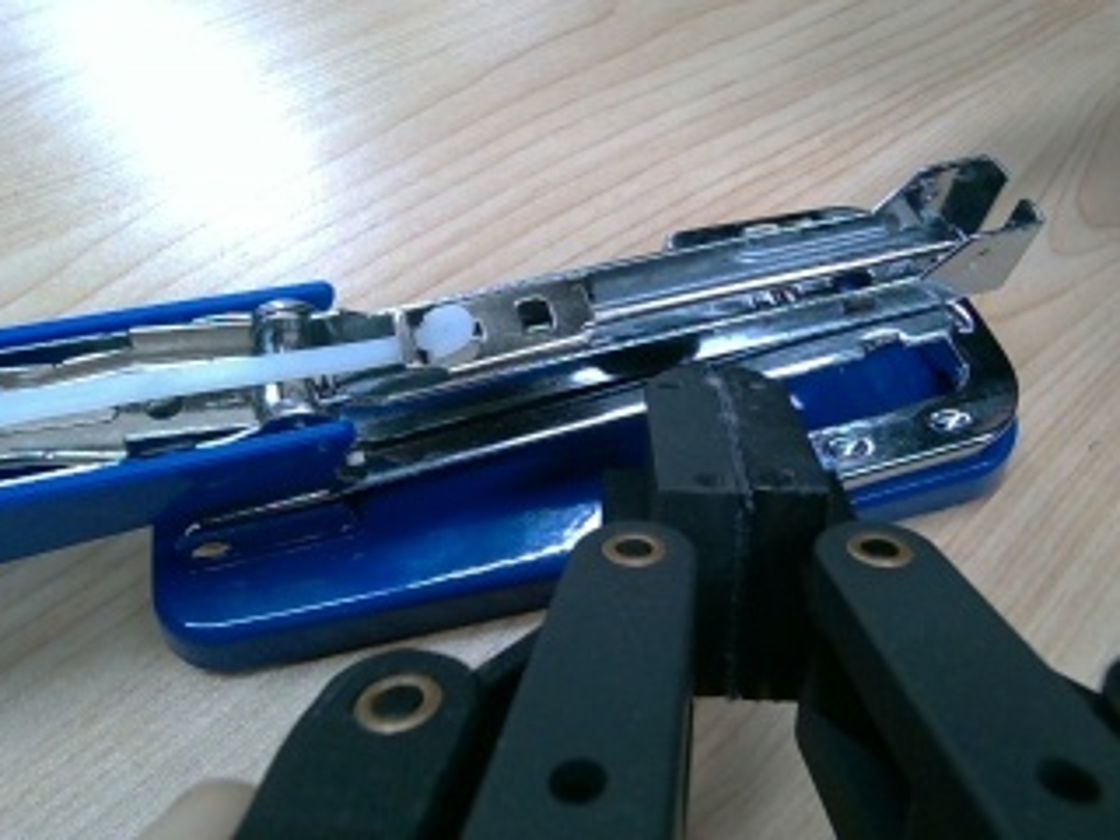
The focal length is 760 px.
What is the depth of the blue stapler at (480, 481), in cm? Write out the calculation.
Physical span: about 4.3 cm
Opposite edges: (449, 299), (503, 612)
Span in the image = sqrt((503 - 449)^2 + (612 - 299)^2) = 318 px
Distance from the camera = focal length * physical span / span in the image = 760 * 4.3 / 318 = 10.3 cm
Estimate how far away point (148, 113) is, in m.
0.167
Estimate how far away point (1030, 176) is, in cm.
17.9
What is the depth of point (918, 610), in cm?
6.1
